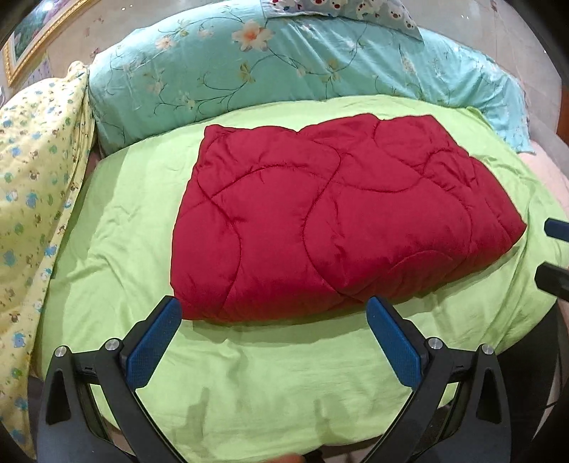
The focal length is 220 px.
Q: Which object has the greater depth, pixel [240, 245] or pixel [185, 101]?
A. pixel [240, 245] B. pixel [185, 101]
A: B
Q: How far off is pixel [240, 245] from pixel [381, 67]?
A. 28.8 in B. 113.2 in C. 57.1 in D. 14.5 in
A: A
Q: Quick sanity check: pixel [381, 67] more than 10 in out from the camera?
A. Yes B. No
A: A
Q: How far do you reckon pixel [305, 99] is from pixel [381, 269]?
A. 23.3 in B. 40.8 in C. 125.2 in D. 71.4 in
A: A
Q: Give the depth of pixel [303, 318] relative to the camera.
A. 9.2 in B. 5.6 in C. 15.1 in
A: A
Q: how far is it pixel [185, 101] to pixel [303, 318]
A. 12.0 in B. 24.8 in C. 5.8 in
A: B
Q: How much distance separates the camera from pixel [385, 333]?
A. 3.2 in B. 6.2 in C. 22.3 in D. 11.7 in
A: A
